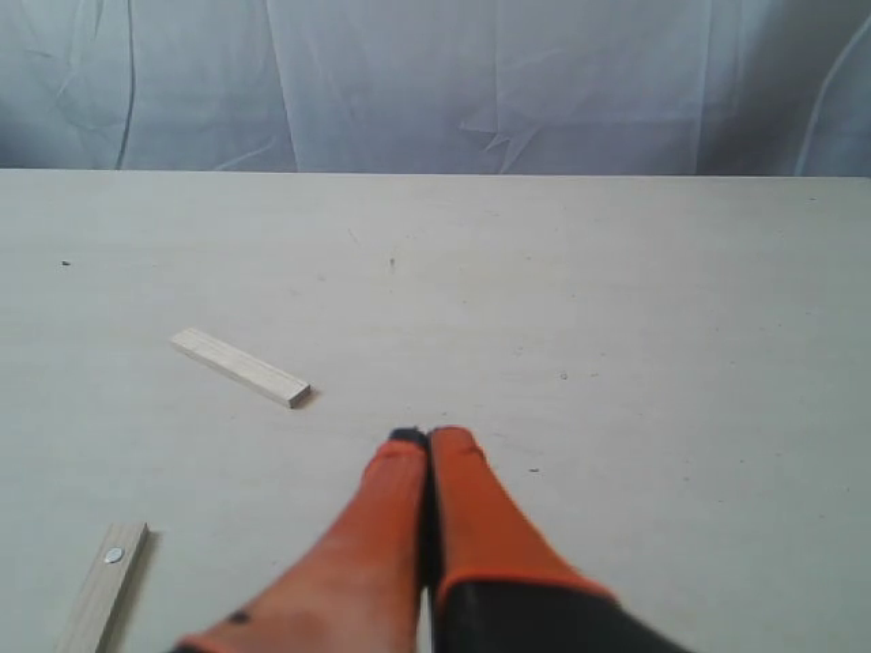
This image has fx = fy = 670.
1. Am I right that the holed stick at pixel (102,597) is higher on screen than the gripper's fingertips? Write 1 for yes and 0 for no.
0
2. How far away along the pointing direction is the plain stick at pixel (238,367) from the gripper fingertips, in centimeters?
around 27.1 cm
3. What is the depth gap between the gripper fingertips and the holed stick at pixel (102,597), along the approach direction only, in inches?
around 5.2 in
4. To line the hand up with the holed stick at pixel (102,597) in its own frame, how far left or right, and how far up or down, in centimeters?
14.3 cm to the left; 15.5 cm down
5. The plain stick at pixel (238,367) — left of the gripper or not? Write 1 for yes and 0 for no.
1
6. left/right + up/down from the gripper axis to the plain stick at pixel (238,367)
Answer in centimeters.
11.6 cm to the left; 11.2 cm down
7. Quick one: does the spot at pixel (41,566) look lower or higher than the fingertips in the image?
lower
